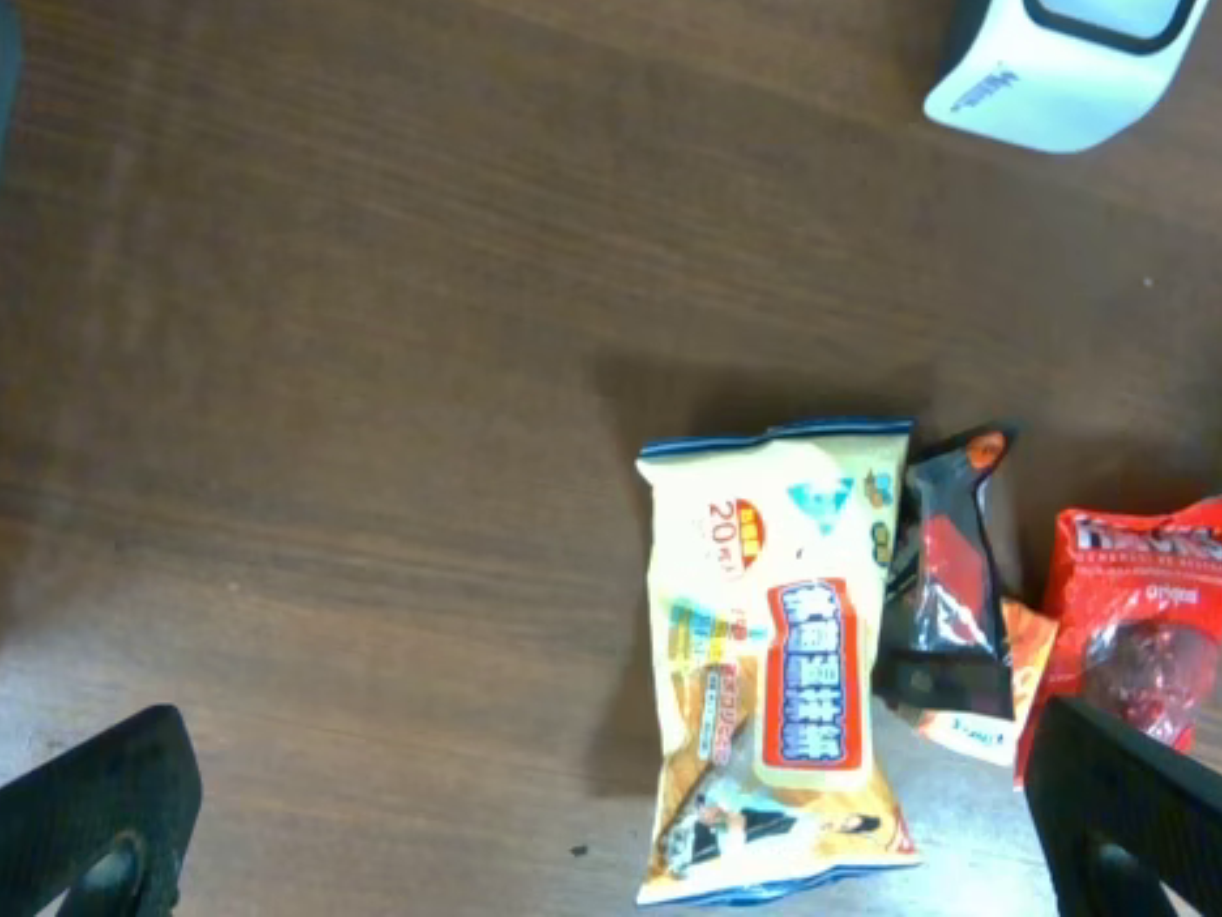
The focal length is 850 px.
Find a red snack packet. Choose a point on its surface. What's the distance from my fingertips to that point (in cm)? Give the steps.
Where the fingertips would meet: pixel (611, 750), depth ≈ 9.5 cm
Red snack packet: pixel (1147, 568), depth ≈ 39.8 cm
Ahead = object depth − fingertip depth = 39.8 − 9.5 = 30.3 cm
Right of the fingertips ≈ 25.0 cm
Down from the fingertips ≈ 2.2 cm
Total distance = √(ahead² + right² + down²) = √(30.3² + 25.0² + 2.2²) = 39.3 cm
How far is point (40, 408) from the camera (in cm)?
36.3
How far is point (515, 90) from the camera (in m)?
0.379
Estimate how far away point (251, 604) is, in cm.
38.1
